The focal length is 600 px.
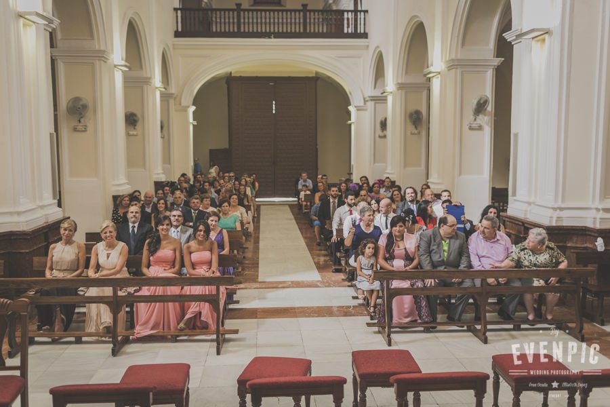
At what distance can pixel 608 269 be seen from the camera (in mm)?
6270

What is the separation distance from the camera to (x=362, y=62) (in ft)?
58.2

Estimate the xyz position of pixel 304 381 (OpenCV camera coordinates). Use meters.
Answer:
(0.00, 0.96, 3.24)

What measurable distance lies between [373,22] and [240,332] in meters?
13.0

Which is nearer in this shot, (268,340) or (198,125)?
(268,340)

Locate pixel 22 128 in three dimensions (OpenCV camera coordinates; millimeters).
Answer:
(-3040, -807, 6449)

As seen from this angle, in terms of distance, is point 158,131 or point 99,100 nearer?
point 99,100

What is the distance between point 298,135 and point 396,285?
607 inches

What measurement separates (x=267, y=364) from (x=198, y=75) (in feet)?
48.5

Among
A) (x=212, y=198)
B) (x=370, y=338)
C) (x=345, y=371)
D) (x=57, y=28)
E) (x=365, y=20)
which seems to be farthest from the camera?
(x=365, y=20)

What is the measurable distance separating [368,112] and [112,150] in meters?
9.43

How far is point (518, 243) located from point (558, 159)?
1.18 m

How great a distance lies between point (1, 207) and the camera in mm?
6211

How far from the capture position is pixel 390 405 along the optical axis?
4.22 m

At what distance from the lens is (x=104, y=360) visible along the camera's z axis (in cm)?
513

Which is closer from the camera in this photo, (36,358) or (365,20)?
(36,358)

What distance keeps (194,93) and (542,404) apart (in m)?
15.5

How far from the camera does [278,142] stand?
2106cm

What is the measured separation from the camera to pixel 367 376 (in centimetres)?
365

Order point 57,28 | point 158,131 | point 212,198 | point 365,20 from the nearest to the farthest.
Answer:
1. point 57,28
2. point 212,198
3. point 158,131
4. point 365,20

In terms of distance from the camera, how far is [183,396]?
138 inches

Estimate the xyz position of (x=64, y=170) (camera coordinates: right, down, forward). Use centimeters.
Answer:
(-379, -52, 941)

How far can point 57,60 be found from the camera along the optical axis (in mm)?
9242
